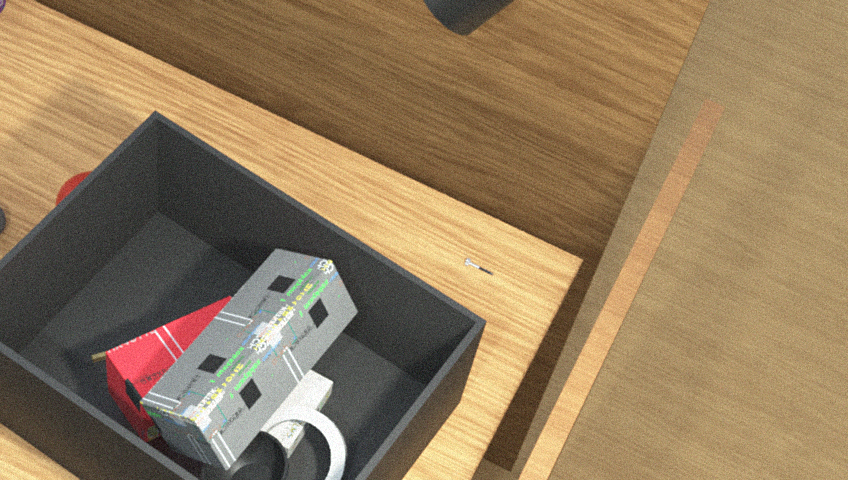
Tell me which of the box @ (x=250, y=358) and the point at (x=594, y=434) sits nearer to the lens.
box @ (x=250, y=358)
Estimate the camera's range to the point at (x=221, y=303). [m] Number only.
1.55
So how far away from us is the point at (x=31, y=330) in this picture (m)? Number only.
1.58
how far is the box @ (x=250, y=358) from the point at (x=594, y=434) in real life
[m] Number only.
1.24
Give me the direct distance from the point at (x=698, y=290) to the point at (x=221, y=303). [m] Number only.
1.37
